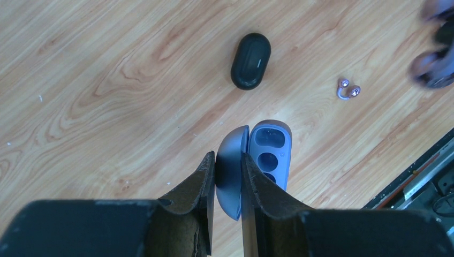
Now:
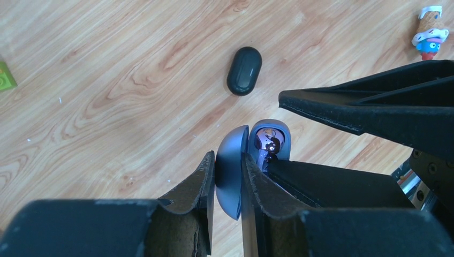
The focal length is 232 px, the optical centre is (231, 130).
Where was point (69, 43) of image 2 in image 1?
[45, 30]
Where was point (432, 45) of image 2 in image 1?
out of view
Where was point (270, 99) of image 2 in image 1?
[278, 93]
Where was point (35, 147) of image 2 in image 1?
[17, 151]
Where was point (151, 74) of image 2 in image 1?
[143, 66]
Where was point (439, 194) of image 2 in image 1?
moved
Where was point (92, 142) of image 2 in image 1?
[81, 144]
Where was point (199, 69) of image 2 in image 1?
[199, 60]
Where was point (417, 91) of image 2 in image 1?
moved
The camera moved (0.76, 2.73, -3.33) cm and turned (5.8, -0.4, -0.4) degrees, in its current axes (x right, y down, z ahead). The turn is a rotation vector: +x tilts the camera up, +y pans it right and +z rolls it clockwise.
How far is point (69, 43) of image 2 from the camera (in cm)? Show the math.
Match in image 1: (45, 30)
Lens distortion: small
Without the rotation = (45, 30) rotated by (-5.8, 0.4, 0.4) degrees = (55, 56)
Parallax in x = 55 - 69 = -14 px
Pixels from centre = 55 - 231 = -176 px
Depth = (focal length * move right - pixels from centre * move ahead) / parallax = (232 * 0.76 - (-176) * (-3.33)) / (-14) = (176.32 - 586.08) / (-14) = -409.76 / (-14) = 29.3 cm
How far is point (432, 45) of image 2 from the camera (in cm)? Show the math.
Match in image 1: out of view, so can't triangulate
Depth: about 33.7 cm
